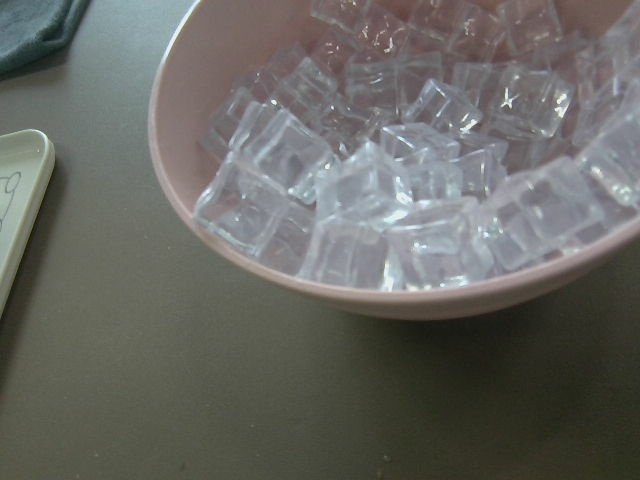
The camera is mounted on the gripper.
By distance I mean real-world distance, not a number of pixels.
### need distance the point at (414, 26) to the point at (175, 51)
4.5 inches

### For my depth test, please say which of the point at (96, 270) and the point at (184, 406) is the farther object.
The point at (96, 270)

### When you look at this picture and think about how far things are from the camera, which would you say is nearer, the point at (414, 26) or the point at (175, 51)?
The point at (175, 51)

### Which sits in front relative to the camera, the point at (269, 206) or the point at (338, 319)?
The point at (269, 206)

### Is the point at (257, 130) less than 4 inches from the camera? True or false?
False

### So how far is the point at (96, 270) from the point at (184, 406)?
4.2 inches

